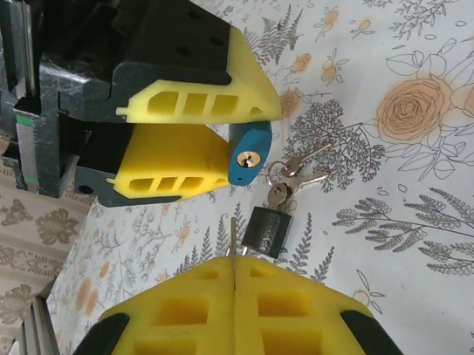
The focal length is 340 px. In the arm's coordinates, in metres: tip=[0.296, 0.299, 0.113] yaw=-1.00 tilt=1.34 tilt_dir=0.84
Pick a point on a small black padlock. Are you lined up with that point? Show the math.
Small black padlock: at (268, 224)
Going straight down, the gripper lands at: (411, 338)
Error right in the image ≈ -0.058 m
Error up in the image ≈ 0.076 m
Image right, in the arm's axes = (cos(yaw), sin(yaw)) = (cos(-1.00), sin(-1.00)) = (0.540, -0.841)
Image up, in the arm's axes = (-sin(yaw), cos(yaw)) = (0.841, 0.540)
Move = error right × image right + error up × image up = -0.058 × (0.540, -0.841) + 0.076 × (0.841, 0.540) = (0.033, 0.090) m
Goal = tip + move = (0.296, 0.299) + (0.033, 0.090) = (0.329, 0.389) m
Distance to move = √(0.033² + 0.090²) = 0.096 m
Lined up (within 0.02 m)? 0.096 ≥ 0.02, so no
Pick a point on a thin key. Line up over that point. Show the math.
Thin key: at (278, 194)
Going straight down, the gripper lands at: (411, 338)
Error right in the image ≈ -0.052 m
Error up in the image ≈ 0.097 m
Image right, in the arm's axes = (cos(yaw), sin(yaw)) = (cos(-1.00), sin(-1.00)) = (0.540, -0.841)
Image up, in the arm's axes = (-sin(yaw), cos(yaw)) = (0.841, 0.540)
Move = error right × image right + error up × image up = -0.052 × (0.540, -0.841) + 0.097 × (0.841, 0.540) = (0.053, 0.096) m
Goal = tip + move = (0.296, 0.299) + (0.053, 0.096) = (0.349, 0.395) m
Distance to move = √(0.053² + 0.096²) = 0.110 m
Lined up before the move (within 0.02 m)? 0.110 ≥ 0.02, so no
